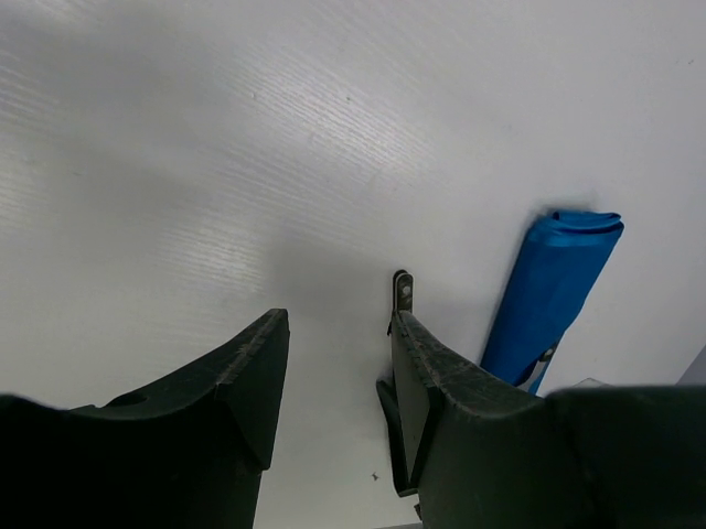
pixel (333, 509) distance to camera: 383 mm
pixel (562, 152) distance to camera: 319 mm
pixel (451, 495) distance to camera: 73 mm
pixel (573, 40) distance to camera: 278 mm
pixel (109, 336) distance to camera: 223 mm
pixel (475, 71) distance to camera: 255 mm
